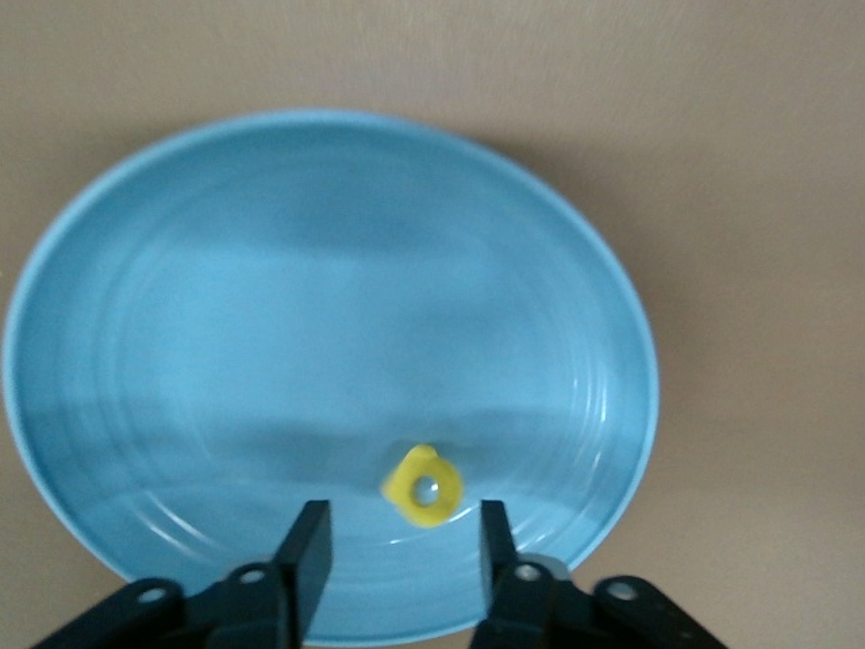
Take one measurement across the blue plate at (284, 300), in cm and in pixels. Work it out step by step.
Actual size ≈ 18.9 cm
Edges: (28, 265), (639, 479)
Size in pixels = √((639 - 28)² + (479 - 265)²) = 647 px
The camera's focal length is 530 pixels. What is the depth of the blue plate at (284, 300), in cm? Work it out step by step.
Distance from the camera = focal length × actual size / size in pixels = 530 × 18.9 / 647 = 15.5 cm
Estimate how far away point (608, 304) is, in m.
0.155
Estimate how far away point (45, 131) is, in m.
0.145
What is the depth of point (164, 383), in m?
0.176
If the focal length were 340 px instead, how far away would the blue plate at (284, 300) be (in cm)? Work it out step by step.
Distance from the camera = focal length × actual size / size in pixels = 340 × 18.9 / 647 = 9.9 cm
